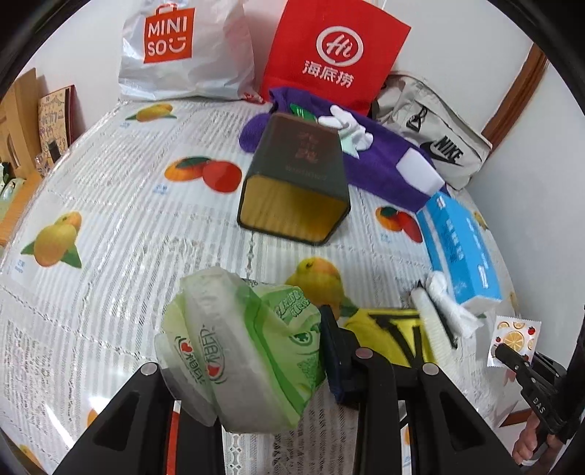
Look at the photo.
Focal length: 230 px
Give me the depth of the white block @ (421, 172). About 12 in from the camera.
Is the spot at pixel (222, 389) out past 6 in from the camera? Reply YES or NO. NO.
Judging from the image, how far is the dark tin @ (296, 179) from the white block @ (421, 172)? Roughly 11 in in a straight line.
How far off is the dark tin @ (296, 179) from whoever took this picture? It's 6 in away.
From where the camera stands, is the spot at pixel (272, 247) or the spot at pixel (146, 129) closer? It looks like the spot at pixel (272, 247) is nearer.
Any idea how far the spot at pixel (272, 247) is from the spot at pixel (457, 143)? approx 20 in
